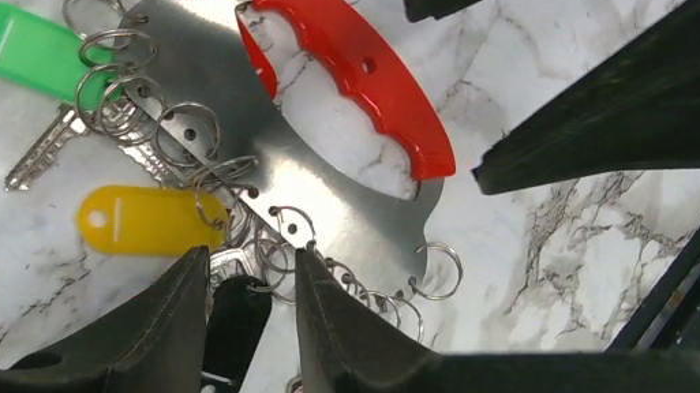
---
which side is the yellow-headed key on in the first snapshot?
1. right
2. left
2. left
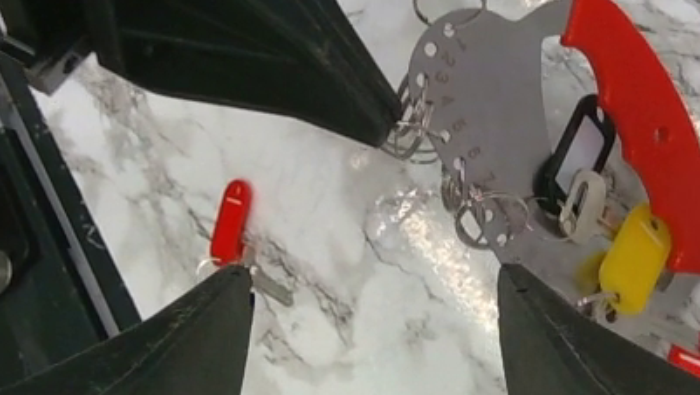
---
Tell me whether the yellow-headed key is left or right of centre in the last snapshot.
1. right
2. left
1. right
